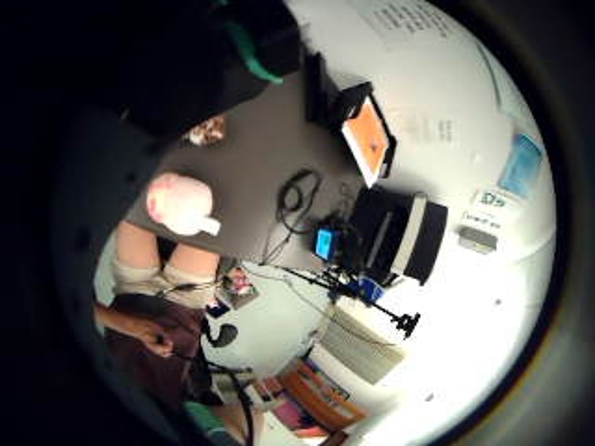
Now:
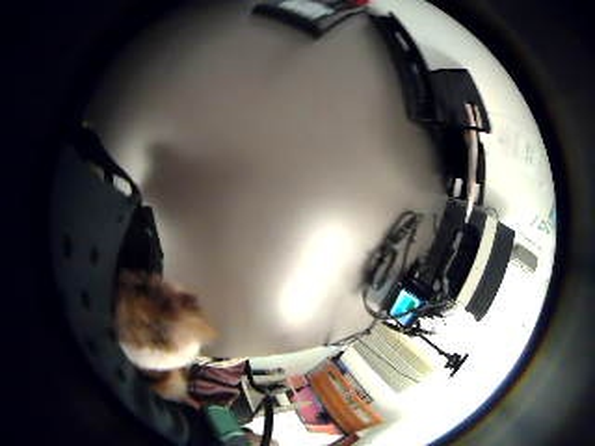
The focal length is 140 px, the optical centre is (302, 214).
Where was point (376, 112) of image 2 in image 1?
[279, 115]
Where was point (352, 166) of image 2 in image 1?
[264, 135]
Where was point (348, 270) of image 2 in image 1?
[265, 184]
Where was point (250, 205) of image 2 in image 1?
[225, 140]
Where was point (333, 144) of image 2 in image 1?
[256, 126]
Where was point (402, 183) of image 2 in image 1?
[298, 148]
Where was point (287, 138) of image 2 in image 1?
[239, 123]
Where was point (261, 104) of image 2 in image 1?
[233, 112]
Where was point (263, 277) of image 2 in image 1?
[224, 170]
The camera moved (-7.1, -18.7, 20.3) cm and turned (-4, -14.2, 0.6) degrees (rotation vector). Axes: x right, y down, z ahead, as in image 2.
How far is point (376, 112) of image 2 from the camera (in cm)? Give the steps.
Match in image 1: (279, 115)
Lens distortion: too large to triangulate
Depth by eye: about 13.0 cm
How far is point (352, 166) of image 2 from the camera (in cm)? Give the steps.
Match in image 1: (264, 135)
Lens distortion: too large to triangulate
Depth by eye: about 13.5 cm
